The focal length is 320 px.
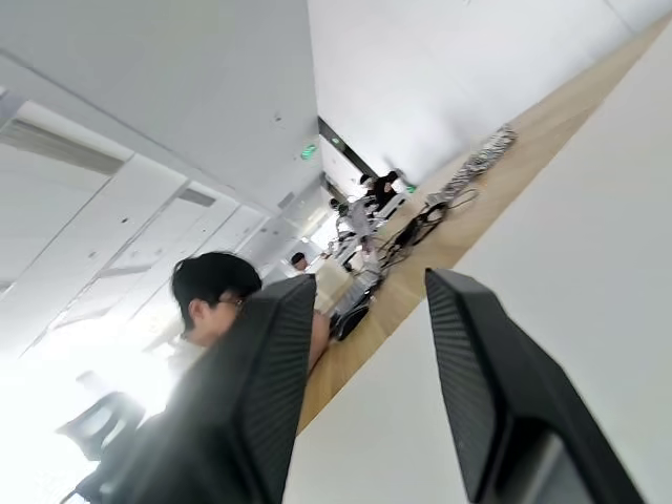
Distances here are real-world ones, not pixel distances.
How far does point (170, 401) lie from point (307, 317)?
3.9 centimetres

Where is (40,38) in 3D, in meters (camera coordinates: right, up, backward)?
(-1.171, 0.876, -1.168)

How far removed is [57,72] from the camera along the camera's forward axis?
4.282ft

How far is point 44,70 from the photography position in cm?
126.9

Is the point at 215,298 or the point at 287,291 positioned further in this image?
the point at 215,298

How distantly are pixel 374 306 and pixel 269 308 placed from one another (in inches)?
28.87

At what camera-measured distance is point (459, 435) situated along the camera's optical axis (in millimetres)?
73

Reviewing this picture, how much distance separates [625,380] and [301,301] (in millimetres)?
208

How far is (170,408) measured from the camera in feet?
0.177

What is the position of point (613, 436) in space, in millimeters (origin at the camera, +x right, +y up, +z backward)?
(141, -89, -168)

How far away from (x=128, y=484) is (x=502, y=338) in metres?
0.066

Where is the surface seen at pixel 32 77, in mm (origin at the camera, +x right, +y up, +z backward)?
(-1294, 783, -1266)

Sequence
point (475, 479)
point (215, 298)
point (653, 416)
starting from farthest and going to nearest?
point (215, 298) > point (653, 416) > point (475, 479)

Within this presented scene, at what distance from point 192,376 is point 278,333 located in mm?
18

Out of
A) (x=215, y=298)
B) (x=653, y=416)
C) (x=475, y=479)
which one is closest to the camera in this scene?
(x=475, y=479)

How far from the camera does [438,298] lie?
85mm

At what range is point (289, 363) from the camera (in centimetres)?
7.4

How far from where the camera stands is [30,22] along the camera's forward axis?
110.9 cm

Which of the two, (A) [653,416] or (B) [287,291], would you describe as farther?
(A) [653,416]

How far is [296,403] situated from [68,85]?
1.965m

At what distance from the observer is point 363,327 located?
75.2cm

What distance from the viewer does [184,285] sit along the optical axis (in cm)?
84.3

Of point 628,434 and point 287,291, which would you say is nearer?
point 287,291
